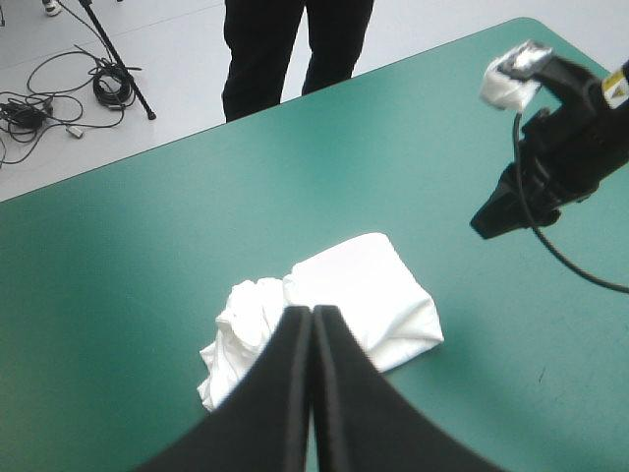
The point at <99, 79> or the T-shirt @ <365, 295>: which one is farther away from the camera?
The point at <99, 79>.
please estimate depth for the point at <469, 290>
~56.6 centimeters.
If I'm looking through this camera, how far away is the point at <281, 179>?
~67.0 centimeters.
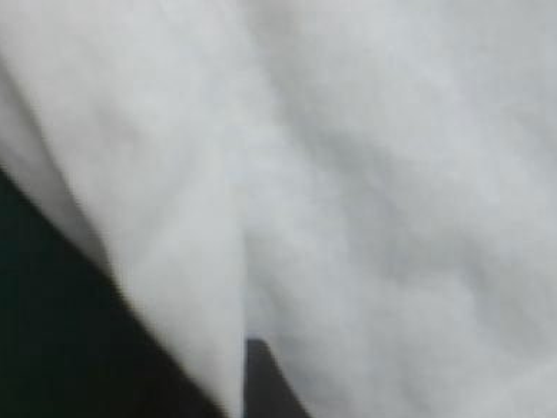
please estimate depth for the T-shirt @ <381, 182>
~11.2 centimeters.
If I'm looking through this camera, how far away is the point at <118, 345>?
~11.1 centimeters.
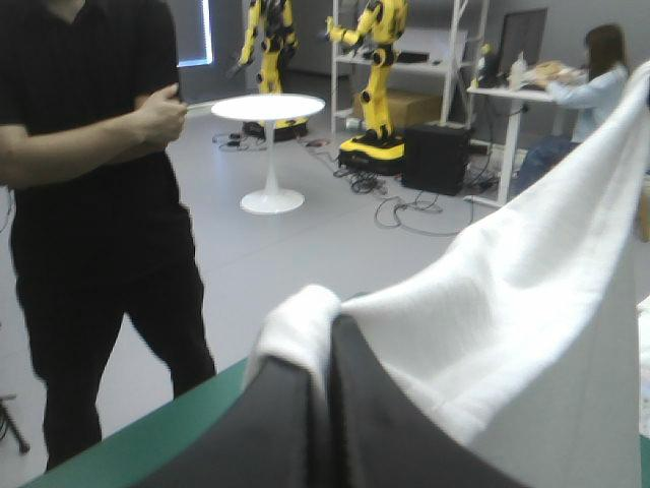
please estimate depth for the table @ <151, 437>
~80.9 centimeters.
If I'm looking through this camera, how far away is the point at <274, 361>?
~9.3 centimeters.
